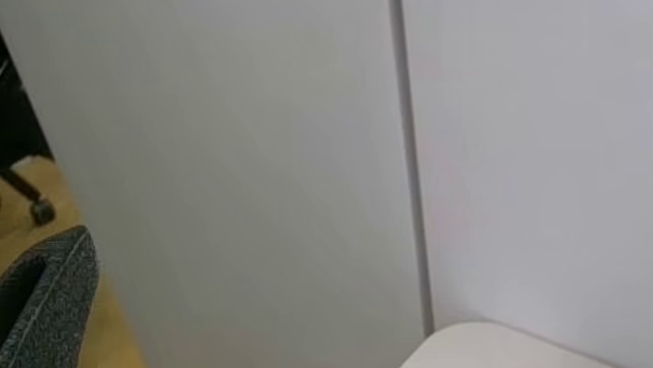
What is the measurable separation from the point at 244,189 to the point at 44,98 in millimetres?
246

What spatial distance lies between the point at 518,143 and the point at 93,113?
39.6 cm

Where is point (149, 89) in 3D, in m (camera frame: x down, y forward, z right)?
(-0.062, 0.557, -0.119)

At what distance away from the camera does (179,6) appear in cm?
48.0

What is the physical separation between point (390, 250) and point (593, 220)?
0.144m

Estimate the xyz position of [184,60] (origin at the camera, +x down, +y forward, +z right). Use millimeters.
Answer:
(-74, 506, -86)

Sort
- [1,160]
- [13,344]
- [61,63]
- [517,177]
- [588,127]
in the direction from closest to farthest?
[13,344] → [588,127] → [517,177] → [61,63] → [1,160]

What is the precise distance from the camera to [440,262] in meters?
0.428

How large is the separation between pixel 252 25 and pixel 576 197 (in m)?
0.197

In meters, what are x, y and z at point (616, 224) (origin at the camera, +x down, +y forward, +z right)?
(0.017, 0.331, 0.120)

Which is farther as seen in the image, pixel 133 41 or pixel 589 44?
pixel 133 41

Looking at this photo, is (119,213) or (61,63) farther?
(119,213)

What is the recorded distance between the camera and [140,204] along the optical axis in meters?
0.676

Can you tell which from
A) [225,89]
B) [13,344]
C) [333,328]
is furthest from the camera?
[333,328]

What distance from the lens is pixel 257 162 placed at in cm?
51.1

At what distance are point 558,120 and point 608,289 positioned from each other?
0.266 ft

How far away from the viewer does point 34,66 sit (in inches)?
26.34

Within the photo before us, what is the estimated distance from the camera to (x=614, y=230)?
332 mm

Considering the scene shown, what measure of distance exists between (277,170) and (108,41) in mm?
160

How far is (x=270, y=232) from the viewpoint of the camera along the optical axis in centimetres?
54.8

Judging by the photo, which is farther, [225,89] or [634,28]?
[225,89]

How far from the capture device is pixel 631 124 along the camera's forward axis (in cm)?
30.3

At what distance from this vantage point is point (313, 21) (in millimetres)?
404
